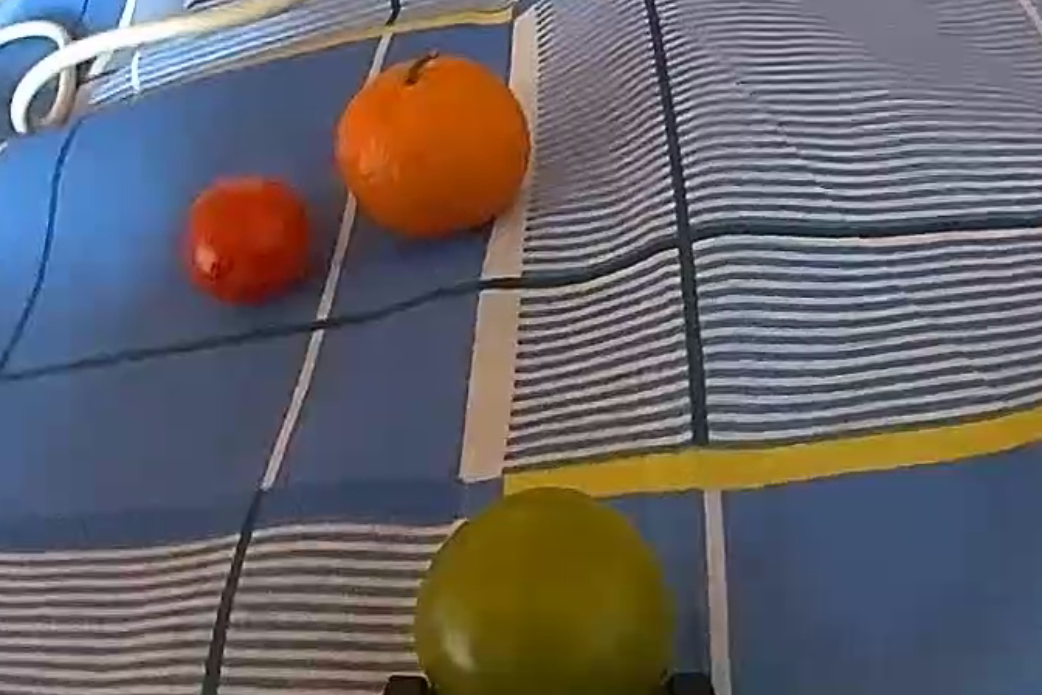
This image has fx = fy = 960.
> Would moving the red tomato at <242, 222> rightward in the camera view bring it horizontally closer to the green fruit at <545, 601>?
yes
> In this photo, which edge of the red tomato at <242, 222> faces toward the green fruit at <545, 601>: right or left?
right
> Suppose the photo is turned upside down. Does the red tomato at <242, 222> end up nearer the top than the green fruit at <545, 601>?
no
